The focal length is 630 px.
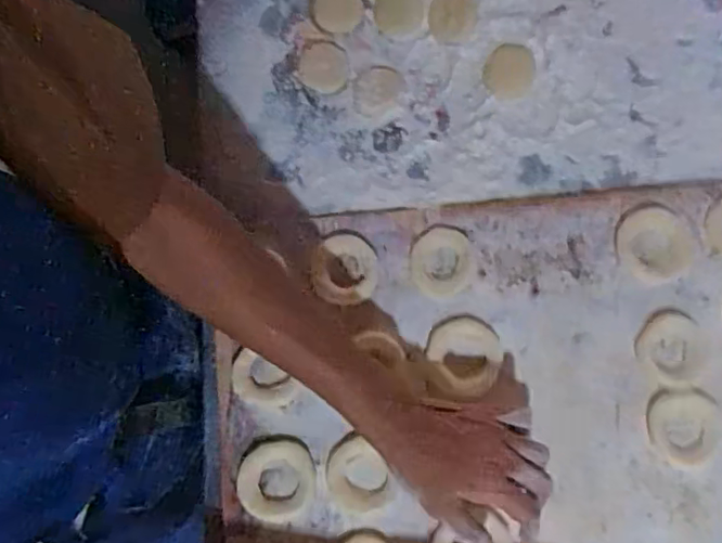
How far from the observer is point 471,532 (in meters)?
0.47

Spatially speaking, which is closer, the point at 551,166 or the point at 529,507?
the point at 529,507

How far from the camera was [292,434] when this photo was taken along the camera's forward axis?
1.757 feet

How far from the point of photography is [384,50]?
2.048 ft

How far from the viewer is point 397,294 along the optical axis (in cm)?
56.2

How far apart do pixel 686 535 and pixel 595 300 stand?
20.1cm

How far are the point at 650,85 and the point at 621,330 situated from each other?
24.3cm

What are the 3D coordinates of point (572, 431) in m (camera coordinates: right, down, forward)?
(0.179, 0.135, 0.540)

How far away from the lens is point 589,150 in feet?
1.98

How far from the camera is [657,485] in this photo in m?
0.53

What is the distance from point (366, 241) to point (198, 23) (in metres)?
0.29

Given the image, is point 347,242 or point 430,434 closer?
point 430,434

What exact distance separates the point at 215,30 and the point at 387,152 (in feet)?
0.71

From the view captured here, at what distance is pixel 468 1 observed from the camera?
0.60 meters

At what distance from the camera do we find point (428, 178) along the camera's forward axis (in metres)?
0.59

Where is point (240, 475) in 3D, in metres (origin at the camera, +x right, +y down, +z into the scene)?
(-0.100, 0.168, 0.521)

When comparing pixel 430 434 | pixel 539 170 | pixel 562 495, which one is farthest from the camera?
pixel 539 170

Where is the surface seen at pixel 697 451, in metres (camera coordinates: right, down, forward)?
(0.280, 0.150, 0.535)

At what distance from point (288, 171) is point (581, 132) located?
280 mm

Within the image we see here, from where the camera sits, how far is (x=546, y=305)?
1.837 feet

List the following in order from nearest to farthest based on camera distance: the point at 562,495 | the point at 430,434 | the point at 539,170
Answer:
the point at 430,434
the point at 562,495
the point at 539,170

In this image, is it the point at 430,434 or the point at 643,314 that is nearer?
the point at 430,434

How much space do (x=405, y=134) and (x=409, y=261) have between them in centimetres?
13.2
